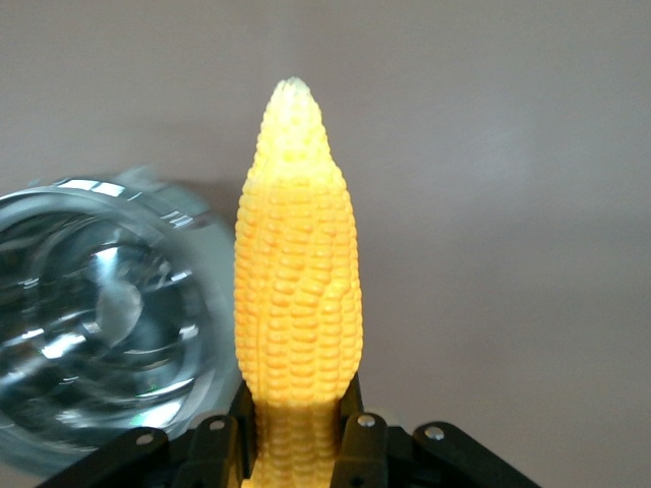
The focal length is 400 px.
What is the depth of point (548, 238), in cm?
41.9
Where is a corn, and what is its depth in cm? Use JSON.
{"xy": [297, 275], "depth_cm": 11.7}
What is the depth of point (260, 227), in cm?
11.9
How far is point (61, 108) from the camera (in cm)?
40.2
